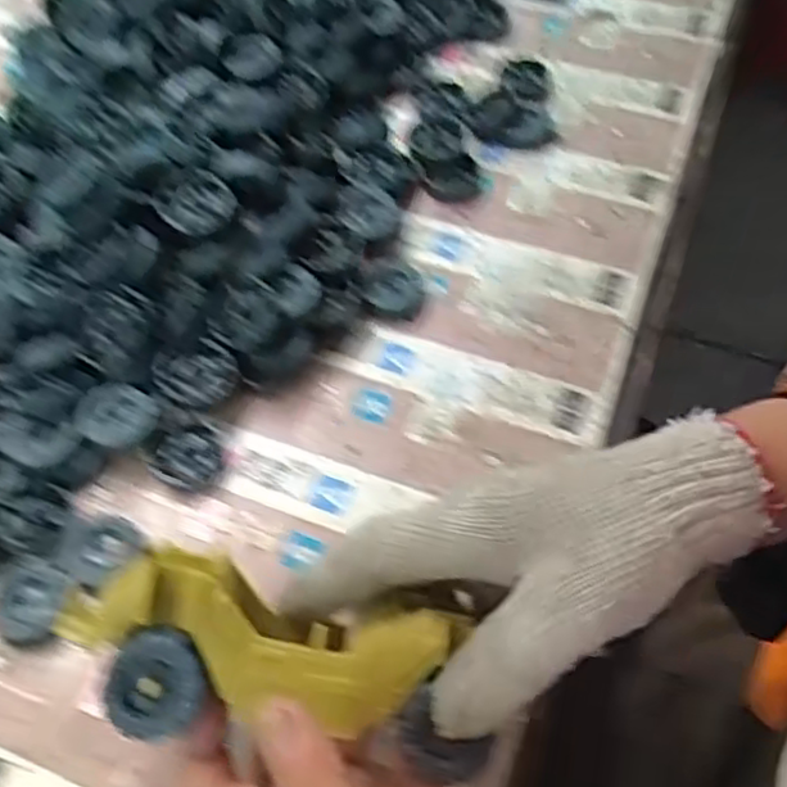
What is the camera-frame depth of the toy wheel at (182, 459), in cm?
45.2
